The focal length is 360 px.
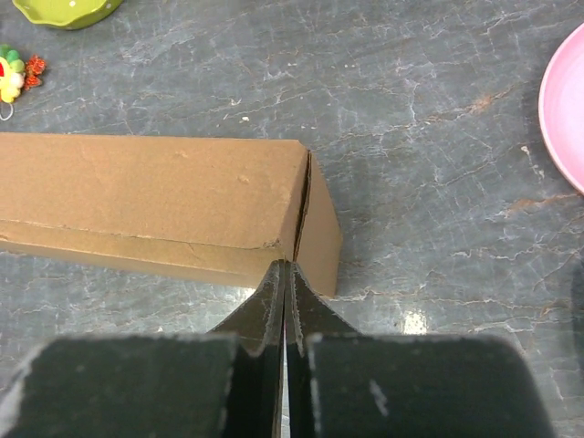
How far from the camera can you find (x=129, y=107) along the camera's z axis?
1.370 ft

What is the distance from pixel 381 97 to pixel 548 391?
0.286m

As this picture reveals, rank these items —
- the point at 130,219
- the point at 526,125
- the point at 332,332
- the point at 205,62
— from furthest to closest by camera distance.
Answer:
1. the point at 205,62
2. the point at 526,125
3. the point at 130,219
4. the point at 332,332

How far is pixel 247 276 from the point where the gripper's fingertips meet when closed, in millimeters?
21

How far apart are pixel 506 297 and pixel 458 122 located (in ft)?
0.523

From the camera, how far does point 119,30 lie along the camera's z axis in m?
0.443

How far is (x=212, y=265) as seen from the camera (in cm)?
15.6

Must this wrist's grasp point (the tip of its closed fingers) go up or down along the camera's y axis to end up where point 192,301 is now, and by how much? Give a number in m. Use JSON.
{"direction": "down", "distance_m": 0.060}

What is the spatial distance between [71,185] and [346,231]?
227 millimetres

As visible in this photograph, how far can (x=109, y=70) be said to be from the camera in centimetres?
43.5

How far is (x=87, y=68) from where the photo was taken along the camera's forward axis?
44.4 centimetres

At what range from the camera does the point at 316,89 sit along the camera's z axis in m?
0.366

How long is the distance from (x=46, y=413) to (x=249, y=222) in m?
0.115

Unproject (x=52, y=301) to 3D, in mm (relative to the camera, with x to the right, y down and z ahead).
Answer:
(-264, 91, 392)

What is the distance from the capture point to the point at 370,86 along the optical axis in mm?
354

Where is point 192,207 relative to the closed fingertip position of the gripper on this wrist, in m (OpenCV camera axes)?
(-0.039, -0.026, 0.000)

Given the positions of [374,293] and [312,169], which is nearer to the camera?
[312,169]

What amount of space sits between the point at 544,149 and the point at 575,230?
0.240 feet

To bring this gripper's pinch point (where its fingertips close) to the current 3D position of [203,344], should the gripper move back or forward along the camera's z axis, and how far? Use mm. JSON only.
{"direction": "back", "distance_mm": 115}

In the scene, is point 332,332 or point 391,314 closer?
point 332,332

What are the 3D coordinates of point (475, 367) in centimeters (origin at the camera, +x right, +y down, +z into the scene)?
(1.7, 1.3, 3.2)

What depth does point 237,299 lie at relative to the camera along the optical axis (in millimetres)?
344

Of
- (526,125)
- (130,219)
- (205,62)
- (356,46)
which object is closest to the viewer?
(130,219)

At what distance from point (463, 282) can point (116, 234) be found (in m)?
0.271

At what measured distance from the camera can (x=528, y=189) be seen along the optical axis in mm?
303

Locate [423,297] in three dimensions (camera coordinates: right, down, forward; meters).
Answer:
(0.115, 0.067, 0.307)

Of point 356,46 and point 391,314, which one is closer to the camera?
point 391,314
